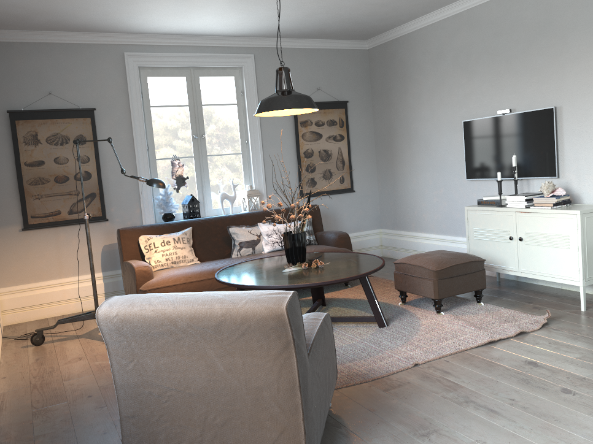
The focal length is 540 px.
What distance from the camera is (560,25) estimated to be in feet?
14.8

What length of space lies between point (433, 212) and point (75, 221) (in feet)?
12.5

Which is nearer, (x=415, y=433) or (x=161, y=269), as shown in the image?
(x=415, y=433)

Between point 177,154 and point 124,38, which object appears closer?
point 124,38

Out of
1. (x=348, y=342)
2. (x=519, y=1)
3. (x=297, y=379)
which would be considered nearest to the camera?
(x=297, y=379)

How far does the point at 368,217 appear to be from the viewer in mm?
7002

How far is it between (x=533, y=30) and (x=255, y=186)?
321cm

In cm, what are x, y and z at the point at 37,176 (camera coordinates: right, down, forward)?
(-248, -44, 517)

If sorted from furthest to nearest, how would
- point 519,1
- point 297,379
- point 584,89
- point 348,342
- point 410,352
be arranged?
point 519,1 → point 584,89 → point 348,342 → point 410,352 → point 297,379

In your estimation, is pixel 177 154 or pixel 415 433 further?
pixel 177 154

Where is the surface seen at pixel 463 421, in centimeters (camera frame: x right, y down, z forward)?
(78, 94, 258)

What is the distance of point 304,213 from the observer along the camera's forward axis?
4179mm

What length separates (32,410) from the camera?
311 centimetres

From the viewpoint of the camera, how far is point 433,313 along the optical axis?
14.1 ft

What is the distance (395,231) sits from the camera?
683 cm

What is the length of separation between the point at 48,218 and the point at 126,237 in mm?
877

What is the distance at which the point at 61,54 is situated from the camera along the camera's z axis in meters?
5.25

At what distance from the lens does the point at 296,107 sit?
12.6ft

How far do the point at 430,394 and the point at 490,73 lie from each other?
11.4 feet

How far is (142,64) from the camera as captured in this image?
5.60 m

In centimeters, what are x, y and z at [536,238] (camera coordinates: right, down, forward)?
(191, 13, 436)

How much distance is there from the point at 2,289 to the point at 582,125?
5.34 meters

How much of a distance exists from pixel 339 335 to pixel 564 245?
1851 millimetres
